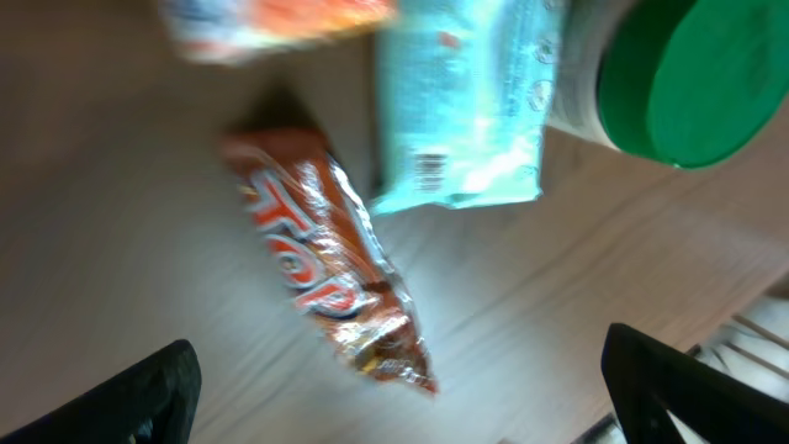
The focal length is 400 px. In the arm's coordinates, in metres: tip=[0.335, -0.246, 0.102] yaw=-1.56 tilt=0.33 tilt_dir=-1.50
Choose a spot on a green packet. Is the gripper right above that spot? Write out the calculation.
Green packet: pixel (466, 49)
Spot straight below the gripper: (319, 211)
Offset right in the picture ≈ 0.058 m
Offset up in the picture ≈ 0.069 m
Picture right, in the arm's axes = (cos(yaw), sin(yaw)) = (cos(-1.56), sin(-1.56)) = (0.011, -1.000)
Picture up, in the arm's axes = (-sin(yaw), cos(yaw)) = (1.000, 0.011)
Move = offset right · picture right + offset up · picture up = 0.058 · (0.011, -1.000) + 0.069 · (1.000, 0.011) = (0.070, -0.057) m
Target = tip + move = (0.335, -0.246) + (0.070, -0.057) = (0.405, -0.303) m
Distance to move = √(0.070² + (-0.057)²) = 0.090 m
Lined up (within 0.02 m)? 0.090 ≥ 0.02, so no
